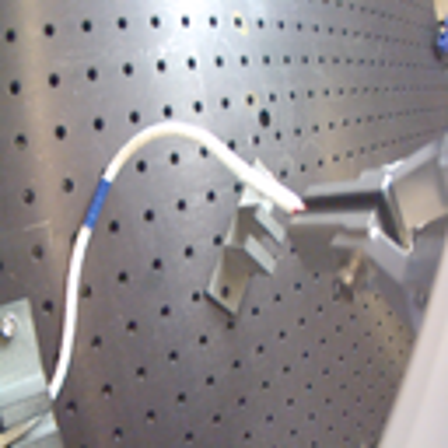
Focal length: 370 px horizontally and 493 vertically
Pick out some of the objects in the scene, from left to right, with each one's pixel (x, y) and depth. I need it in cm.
- metal bracket: [26, 411], 17.7 cm
- metal bracket: [243, 253], 25.4 cm

